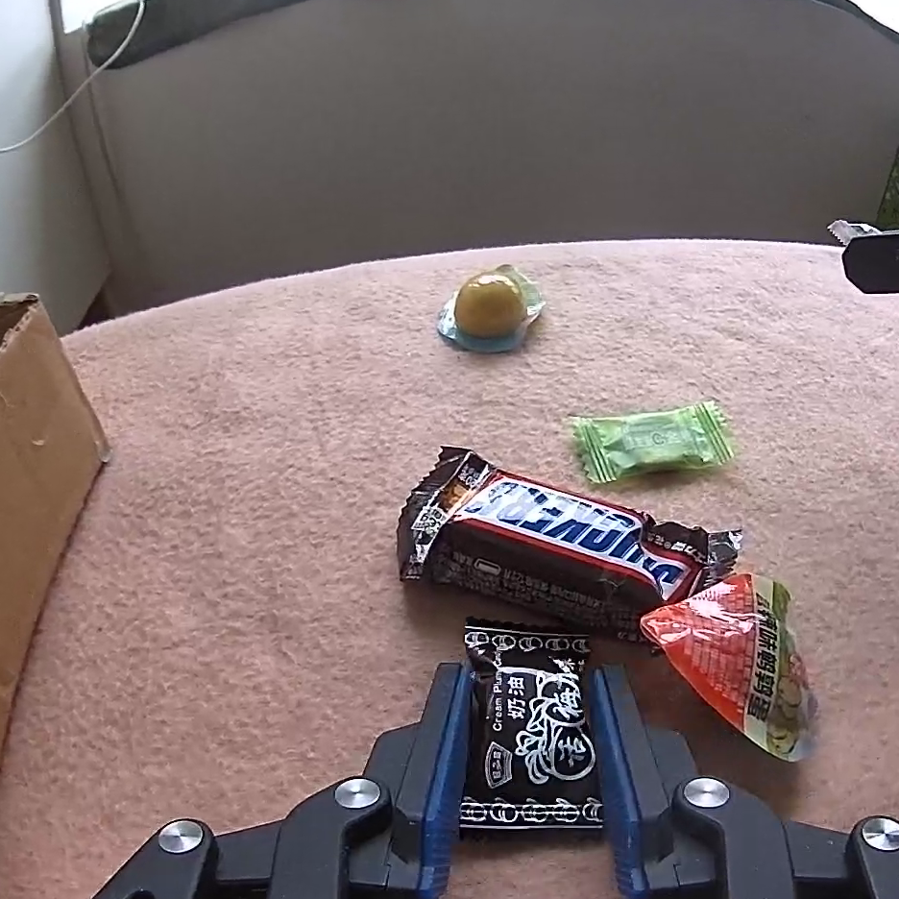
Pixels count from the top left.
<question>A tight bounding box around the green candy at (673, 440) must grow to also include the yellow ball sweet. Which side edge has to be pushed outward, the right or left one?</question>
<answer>Left</answer>
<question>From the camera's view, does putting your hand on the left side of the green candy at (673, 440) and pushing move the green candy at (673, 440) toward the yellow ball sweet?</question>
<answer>No</answer>
